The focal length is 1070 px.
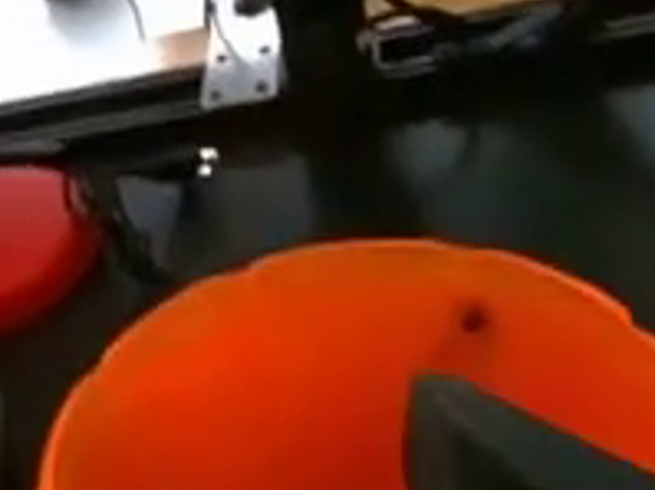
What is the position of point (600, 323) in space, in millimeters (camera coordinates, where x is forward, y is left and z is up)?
(325, -73, -22)

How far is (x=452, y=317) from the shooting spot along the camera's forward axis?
1.204ft

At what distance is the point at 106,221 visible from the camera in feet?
1.94

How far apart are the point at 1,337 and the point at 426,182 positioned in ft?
0.83

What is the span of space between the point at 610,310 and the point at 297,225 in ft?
1.01

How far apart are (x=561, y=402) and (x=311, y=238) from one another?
27.2 centimetres

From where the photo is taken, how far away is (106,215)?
0.59 meters

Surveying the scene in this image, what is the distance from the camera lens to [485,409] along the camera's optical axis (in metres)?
0.10

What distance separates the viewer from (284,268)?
1.189ft

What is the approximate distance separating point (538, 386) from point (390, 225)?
253mm

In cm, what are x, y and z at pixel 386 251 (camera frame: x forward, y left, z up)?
(36.4, -1.7, -0.2)

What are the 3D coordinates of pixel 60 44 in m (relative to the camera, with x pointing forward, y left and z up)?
(2.894, 0.740, 0.562)

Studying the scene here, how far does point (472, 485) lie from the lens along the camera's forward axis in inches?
3.57

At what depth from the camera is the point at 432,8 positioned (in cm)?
72.0

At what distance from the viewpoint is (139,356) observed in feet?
1.12

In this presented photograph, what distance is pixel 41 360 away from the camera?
550mm
